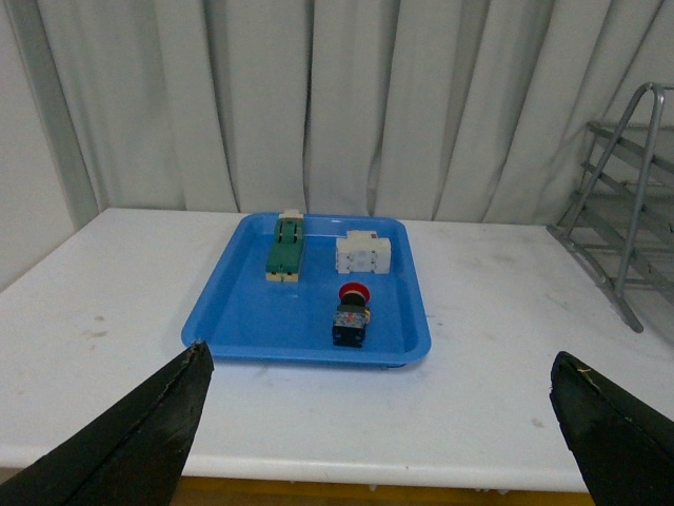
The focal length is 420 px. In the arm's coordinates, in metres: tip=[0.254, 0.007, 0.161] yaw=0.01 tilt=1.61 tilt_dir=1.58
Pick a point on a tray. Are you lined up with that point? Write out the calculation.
Tray: at (236, 323)
Spot straight below the gripper: below the picture
Gap right in the picture ≈ -0.121 m
Gap up in the picture ≈ 0.330 m
Picture right, in the arm's axes = (cos(yaw), sin(yaw)) = (cos(0.01), sin(0.01)) = (1.000, 0.010)
Picture up, in the arm's axes = (-sin(yaw), cos(yaw)) = (-0.010, 1.000)
Move = gap right × picture right + gap up × picture up = -0.121 × (1.000, 0.010) + 0.330 × (-0.010, 1.000) = (-0.124, 0.329) m
Target = tip + move = (0.254, 0.007) + (-0.124, 0.329) = (0.130, 0.336) m
Distance to move = √((-0.124)² + 0.329²) = 0.352 m
Lined up (within 0.02 m)? 0.352 ≥ 0.02, so no
